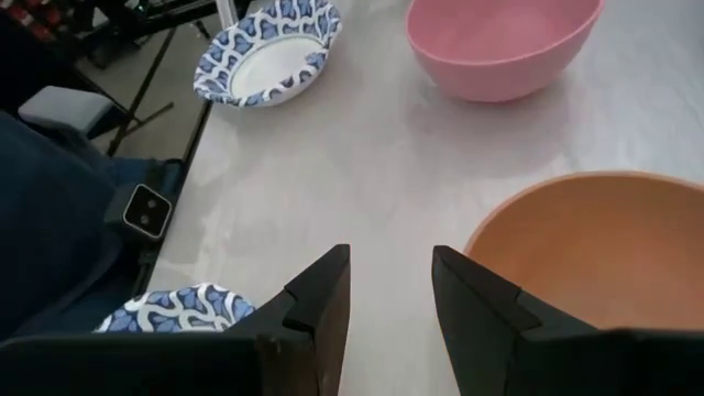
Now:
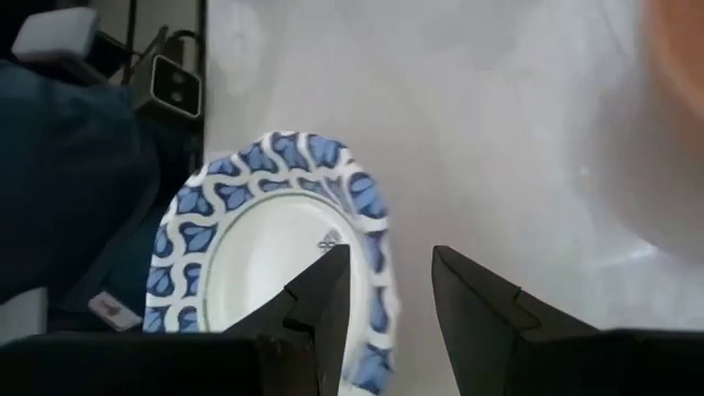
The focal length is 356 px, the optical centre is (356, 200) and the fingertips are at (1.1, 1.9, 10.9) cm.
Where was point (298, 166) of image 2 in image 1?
[223, 315]
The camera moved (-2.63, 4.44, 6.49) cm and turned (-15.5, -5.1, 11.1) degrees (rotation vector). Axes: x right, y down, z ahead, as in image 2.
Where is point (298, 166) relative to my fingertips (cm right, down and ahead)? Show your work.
Same point in image 1: (223, 315)
Lens distortion: small
Without the rotation = (223, 315) rotated by (15.5, 5.1, -11.1) degrees = (278, 232)
Shift in y = 232 - 166 = 66 px
Pixels from centre = 232 - 200 = 32 px
Depth = (focal length * move down - pixels from centre * move ahead) / shift = (356 * 4.44 - 32 * 6.49) / 66 = (1580.64 - 207.68) / 66 = 1372.96 / 66 = 20.8 cm
Right of the camera = (x - centre x) * depth / focal length = (298 - 356) * 20.8 / 356 = -3.4 cm
Down from the camera = (y - centre y) * depth / focal length = (166 - 200) * 20.8 / 356 = -2.0 cm
Offset = (right, down, depth) - fingertips = (-3.4, -2.0, 20.8) - (1.1, 1.9, 10.9) = (-4.5, -3.9, 9.9) cm
Would the fingertips close on that exact spot? no
